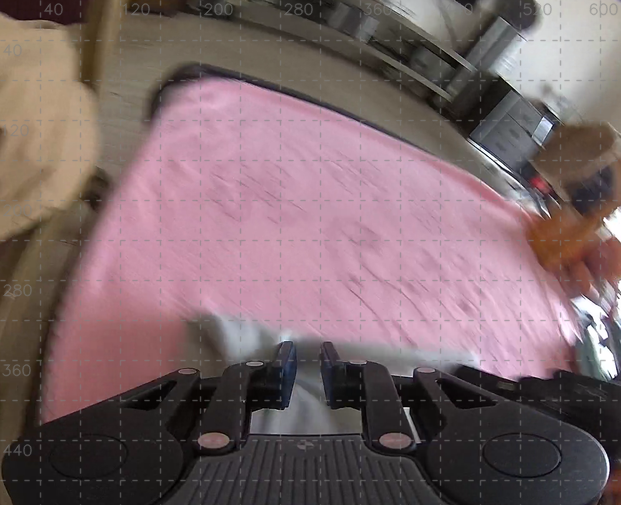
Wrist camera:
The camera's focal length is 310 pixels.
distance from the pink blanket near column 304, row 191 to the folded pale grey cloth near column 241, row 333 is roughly 13.0 cm
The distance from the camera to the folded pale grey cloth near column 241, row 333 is 14.1 cm.
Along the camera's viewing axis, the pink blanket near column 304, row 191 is 23.6 cm out.
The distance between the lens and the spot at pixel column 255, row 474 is 4.7 cm.
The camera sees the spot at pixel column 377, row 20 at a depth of 152.0 cm.
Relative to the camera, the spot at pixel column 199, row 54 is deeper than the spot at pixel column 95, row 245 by 99.3 cm.
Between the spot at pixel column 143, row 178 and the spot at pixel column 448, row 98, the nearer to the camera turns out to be the spot at pixel column 143, row 178.
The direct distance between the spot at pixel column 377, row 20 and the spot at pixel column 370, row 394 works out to 211.9 cm.
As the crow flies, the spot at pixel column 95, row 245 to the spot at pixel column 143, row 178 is 5.9 cm.
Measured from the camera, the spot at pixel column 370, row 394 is 7.8 cm away.
